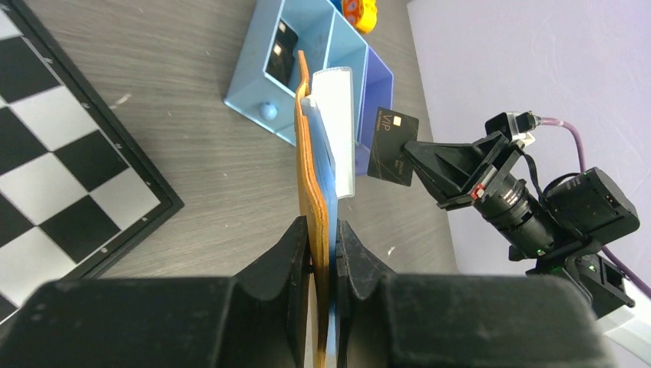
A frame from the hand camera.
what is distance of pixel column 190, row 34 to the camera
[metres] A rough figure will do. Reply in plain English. Somewhere near 0.34 m.
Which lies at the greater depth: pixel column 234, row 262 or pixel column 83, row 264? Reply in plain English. Pixel column 234, row 262 is further away.
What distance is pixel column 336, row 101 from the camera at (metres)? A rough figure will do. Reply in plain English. 0.18 m, roughly.
